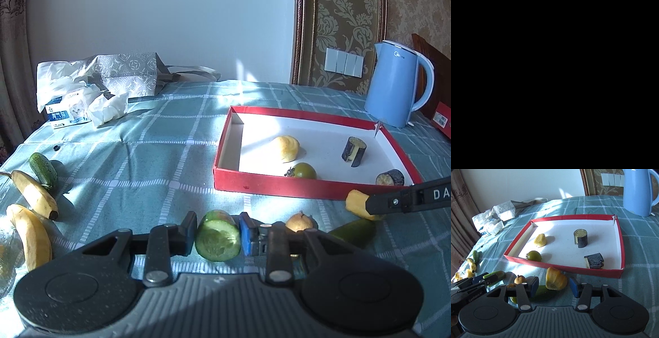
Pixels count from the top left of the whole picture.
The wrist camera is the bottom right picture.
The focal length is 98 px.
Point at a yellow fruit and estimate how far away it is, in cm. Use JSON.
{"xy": [555, 280], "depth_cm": 16.7}
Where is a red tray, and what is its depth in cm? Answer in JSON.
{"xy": [618, 252], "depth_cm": 19.3}
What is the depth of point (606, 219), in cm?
25.9
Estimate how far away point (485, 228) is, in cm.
49.4
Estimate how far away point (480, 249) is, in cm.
45.1
